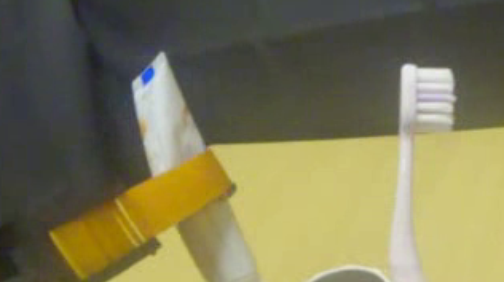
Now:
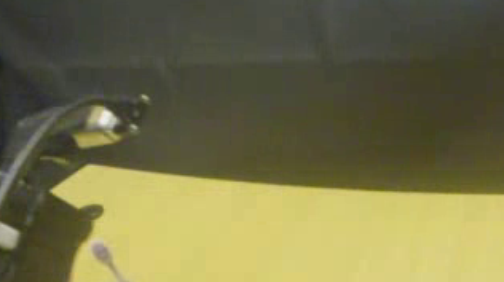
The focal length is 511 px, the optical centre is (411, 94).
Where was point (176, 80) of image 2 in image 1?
[288, 47]
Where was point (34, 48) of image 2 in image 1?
[133, 44]
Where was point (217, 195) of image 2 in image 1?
[349, 155]
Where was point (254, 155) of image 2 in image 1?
[380, 111]
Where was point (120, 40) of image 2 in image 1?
[222, 17]
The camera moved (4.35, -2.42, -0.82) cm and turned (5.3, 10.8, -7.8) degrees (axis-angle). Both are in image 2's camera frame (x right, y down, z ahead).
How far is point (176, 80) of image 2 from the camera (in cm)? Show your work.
Same point in image 1: (288, 47)
Lens distortion: too large to triangulate
Estimated depth: about 76.0 cm
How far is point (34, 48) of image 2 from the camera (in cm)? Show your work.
Same point in image 1: (133, 44)
Lens distortion: too large to triangulate
Estimated depth: about 83.9 cm
